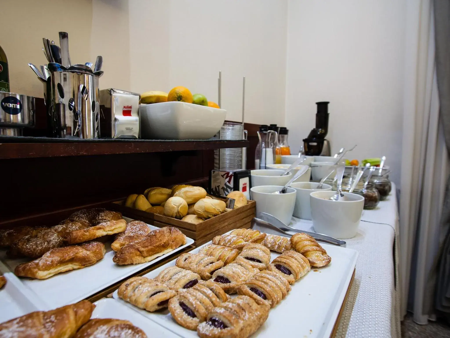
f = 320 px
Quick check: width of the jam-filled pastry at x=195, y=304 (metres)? 0.052 metres
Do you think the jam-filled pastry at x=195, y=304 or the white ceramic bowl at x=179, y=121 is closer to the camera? The jam-filled pastry
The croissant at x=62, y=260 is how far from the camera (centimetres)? 54.8 centimetres
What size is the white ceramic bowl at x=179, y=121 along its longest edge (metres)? 0.206 metres
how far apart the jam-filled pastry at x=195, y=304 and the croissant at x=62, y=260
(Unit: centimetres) 25.0 centimetres
